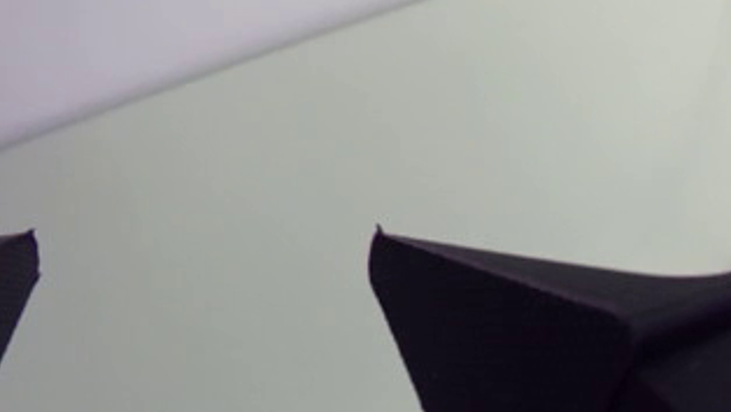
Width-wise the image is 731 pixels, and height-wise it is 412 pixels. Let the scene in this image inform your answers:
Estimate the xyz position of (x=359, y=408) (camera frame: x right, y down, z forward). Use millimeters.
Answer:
(4, 132, 332)

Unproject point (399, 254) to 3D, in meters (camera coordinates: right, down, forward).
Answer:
(0.007, 0.010, 0.110)

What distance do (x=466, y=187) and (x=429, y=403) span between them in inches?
14.24

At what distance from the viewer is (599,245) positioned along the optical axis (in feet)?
1.331

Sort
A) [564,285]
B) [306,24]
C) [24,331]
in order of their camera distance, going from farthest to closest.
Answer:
[306,24] → [24,331] → [564,285]

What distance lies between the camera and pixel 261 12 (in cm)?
55.9

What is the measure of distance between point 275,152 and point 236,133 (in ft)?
0.164

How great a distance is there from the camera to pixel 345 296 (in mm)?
387

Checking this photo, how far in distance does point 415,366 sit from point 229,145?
41.9 cm

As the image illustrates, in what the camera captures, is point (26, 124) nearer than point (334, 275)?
No

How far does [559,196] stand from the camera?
0.440 m

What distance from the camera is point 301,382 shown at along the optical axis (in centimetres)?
34.3

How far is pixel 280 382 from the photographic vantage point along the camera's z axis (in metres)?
0.343

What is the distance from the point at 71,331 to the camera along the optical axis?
0.358 metres

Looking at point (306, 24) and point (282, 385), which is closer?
point (282, 385)

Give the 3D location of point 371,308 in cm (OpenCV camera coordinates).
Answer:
(0.7, 7.3, 38.0)

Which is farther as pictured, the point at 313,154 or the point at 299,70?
the point at 299,70

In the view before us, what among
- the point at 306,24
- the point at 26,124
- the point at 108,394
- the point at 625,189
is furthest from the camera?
the point at 306,24

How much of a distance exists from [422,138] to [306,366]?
236 mm

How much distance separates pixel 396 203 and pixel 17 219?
1.158 feet

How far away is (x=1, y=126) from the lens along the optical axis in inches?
18.97

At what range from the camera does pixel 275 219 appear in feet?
1.420

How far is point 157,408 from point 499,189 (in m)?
0.315
